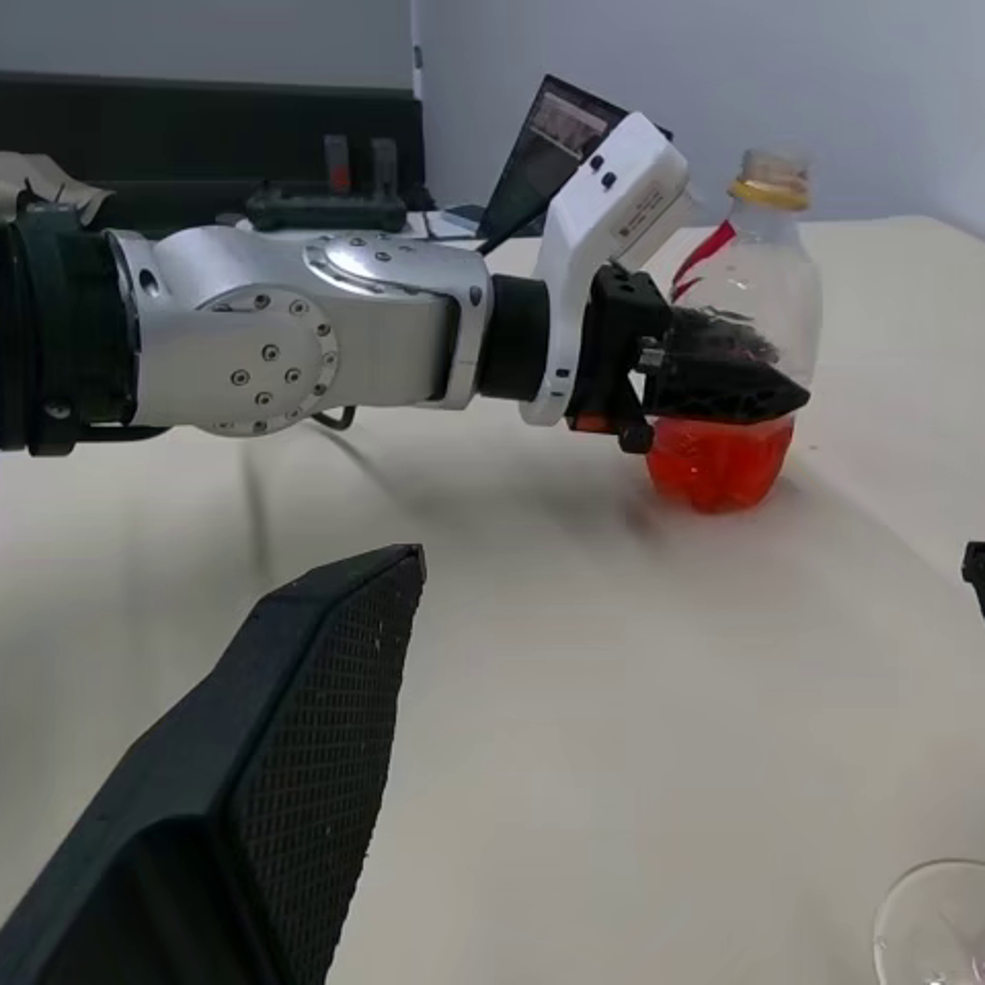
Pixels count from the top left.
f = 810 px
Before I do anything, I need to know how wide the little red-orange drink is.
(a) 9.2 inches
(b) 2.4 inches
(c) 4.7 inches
(b) 2.4 inches
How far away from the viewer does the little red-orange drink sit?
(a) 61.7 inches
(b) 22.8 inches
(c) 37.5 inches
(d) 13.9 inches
(d) 13.9 inches
